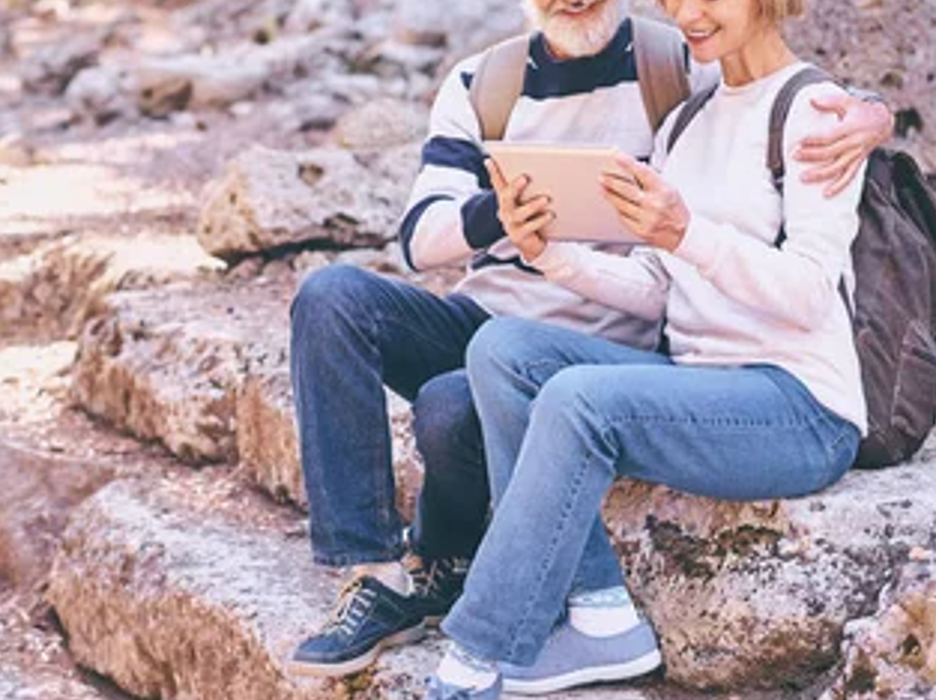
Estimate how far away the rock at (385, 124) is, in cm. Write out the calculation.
Opposite edges: (331, 134), (427, 114)
True size ~ 37.6 cm
Apparent size = sqrt((427 - 331)**2 + (134 - 114)**2) = 98 px
Focal length ~ 2080 px
Depth = focal length * true size / apparent size = 2080 * 37.6 / 98 = 798.0 cm
